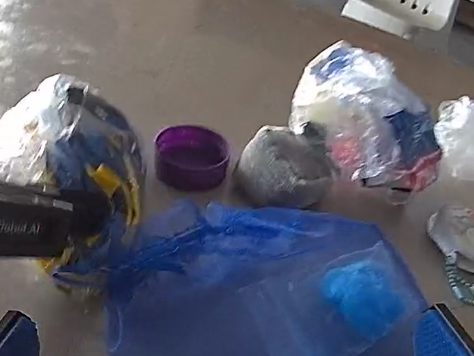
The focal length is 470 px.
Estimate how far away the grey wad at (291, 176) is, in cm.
26.2
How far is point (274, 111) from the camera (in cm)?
35.6
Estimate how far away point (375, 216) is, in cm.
27.8
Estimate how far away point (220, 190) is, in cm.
27.2
